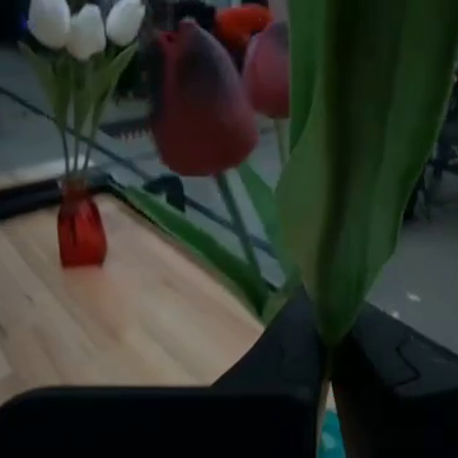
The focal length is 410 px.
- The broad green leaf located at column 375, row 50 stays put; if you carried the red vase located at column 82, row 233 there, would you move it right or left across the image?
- Right
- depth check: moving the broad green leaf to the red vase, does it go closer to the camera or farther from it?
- Farther
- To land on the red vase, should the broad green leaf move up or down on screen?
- Down
